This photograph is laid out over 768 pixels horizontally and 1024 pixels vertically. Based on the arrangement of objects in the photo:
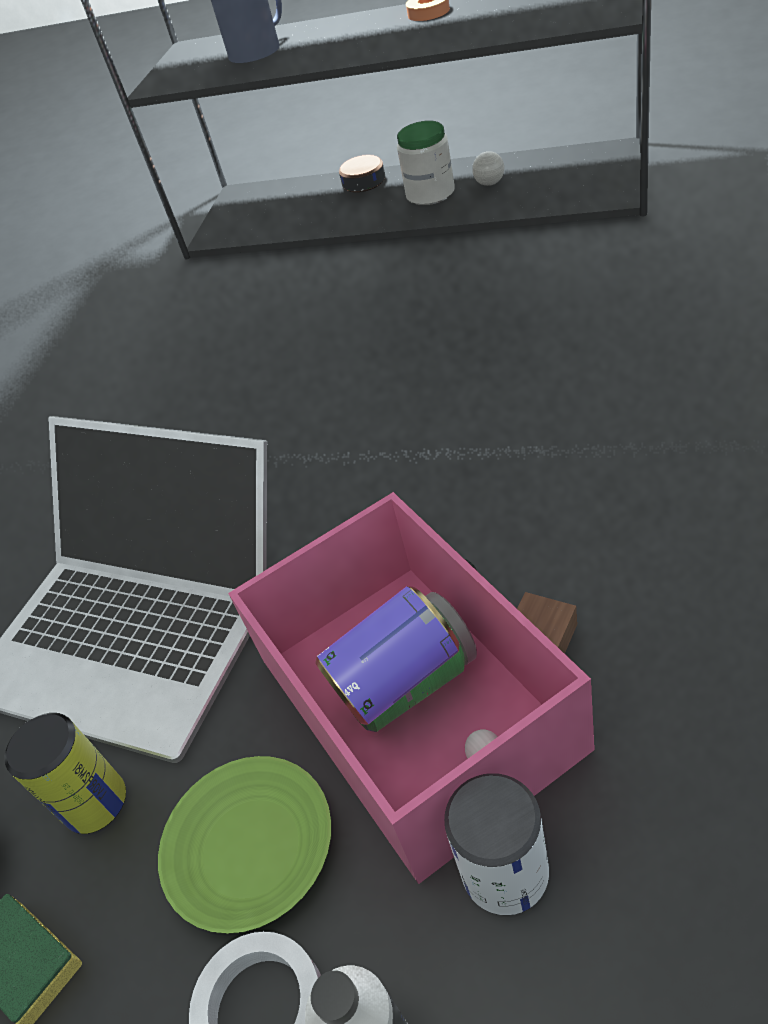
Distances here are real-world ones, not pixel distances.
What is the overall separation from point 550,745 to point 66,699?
53.0cm

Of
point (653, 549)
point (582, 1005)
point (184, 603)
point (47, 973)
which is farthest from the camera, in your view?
point (184, 603)

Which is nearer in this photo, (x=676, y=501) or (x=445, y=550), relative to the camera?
(x=445, y=550)

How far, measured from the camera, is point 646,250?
1.347m

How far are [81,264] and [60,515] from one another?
80.2cm

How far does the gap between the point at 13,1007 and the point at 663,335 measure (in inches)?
41.80

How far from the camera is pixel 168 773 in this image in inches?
34.47

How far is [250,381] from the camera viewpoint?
4.313 feet

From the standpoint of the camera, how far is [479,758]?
0.690 m

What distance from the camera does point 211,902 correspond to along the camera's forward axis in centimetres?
76.6

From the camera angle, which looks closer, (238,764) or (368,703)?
(368,703)

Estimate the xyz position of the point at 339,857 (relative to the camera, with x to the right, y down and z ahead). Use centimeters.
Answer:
(-4.0, 31.0, 78.1)

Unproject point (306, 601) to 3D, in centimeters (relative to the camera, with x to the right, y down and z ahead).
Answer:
(-8.2, 9.5, 92.4)

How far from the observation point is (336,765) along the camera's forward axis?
84.0 cm

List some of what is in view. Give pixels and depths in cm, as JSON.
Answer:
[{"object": "plate", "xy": [244, 844], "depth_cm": 80.3}]

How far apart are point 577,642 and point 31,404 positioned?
0.960m

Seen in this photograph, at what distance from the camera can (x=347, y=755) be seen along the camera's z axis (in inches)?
28.14

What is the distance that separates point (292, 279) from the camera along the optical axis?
4.914ft
